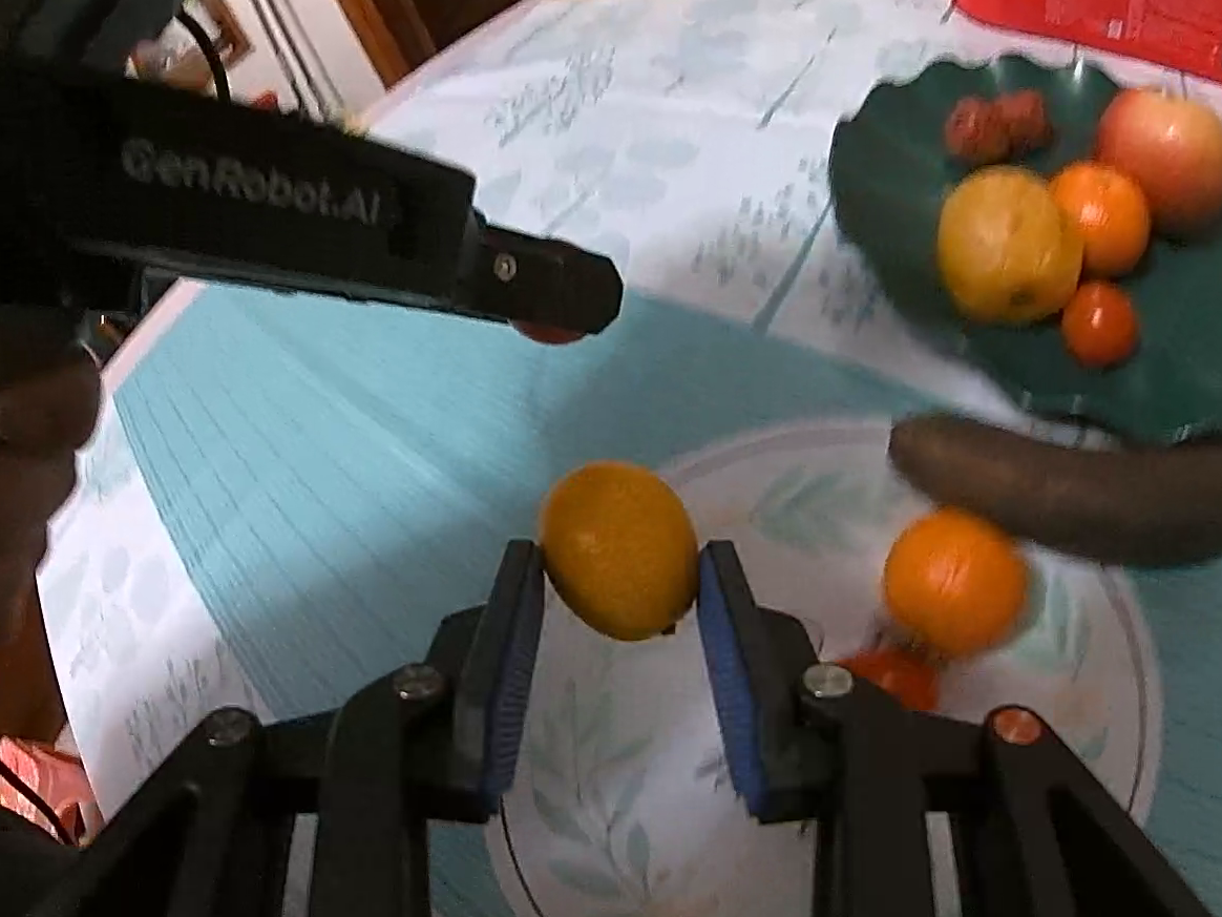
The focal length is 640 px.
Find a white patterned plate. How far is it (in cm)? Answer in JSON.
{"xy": [630, 860], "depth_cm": 14.1}
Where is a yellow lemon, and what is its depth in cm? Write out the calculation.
Pixel: (618, 542)
Endpoints: (585, 466), (656, 633)
Span in the image = √((656 - 585)² + (633 - 466)²) = 181 px
Real span ≈ 3.6 cm
Depth = focal length × real span / span in the image = 640 × 3.6 / 181 = 12.7 cm
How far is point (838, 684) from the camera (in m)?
0.07
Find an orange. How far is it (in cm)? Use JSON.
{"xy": [957, 576], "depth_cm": 13.4}
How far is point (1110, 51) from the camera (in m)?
0.29
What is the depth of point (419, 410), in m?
0.27
